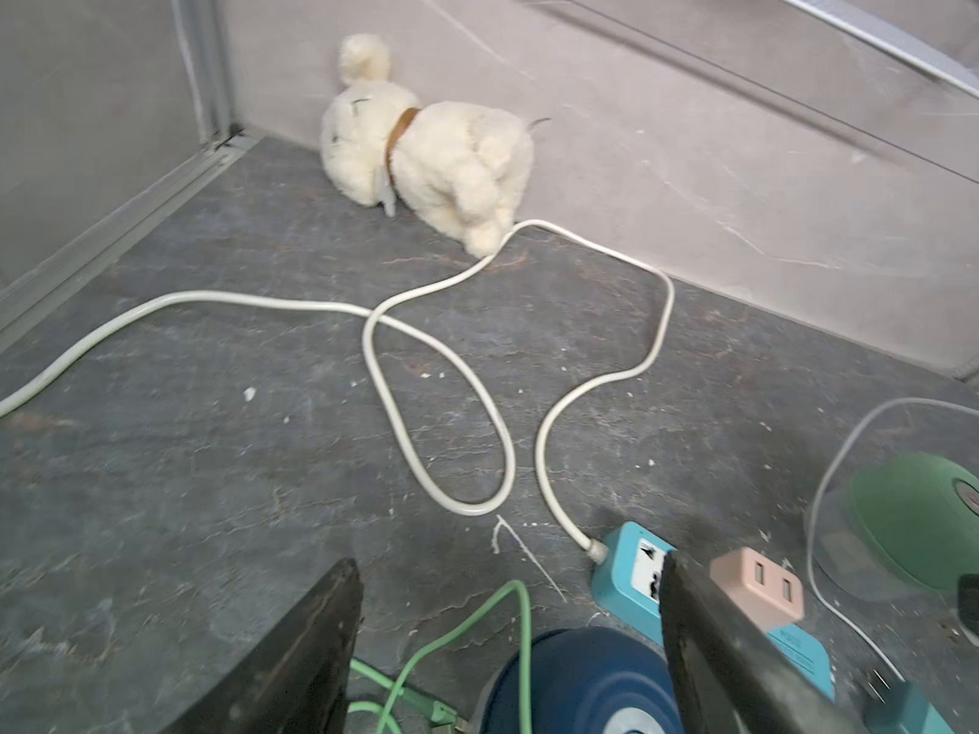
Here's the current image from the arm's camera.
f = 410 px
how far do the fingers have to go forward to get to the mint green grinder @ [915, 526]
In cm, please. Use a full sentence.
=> In the gripper's forward direction, the gap from the tips to the mint green grinder @ [915, 526] measures 14.8 centimeters.
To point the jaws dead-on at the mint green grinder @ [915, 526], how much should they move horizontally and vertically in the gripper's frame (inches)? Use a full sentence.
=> The alignment correction needed for the mint green grinder @ [915, 526] in the gripper's frame is 11.5 inches right and 6.0 inches down.
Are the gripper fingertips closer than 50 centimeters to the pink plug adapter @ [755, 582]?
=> yes
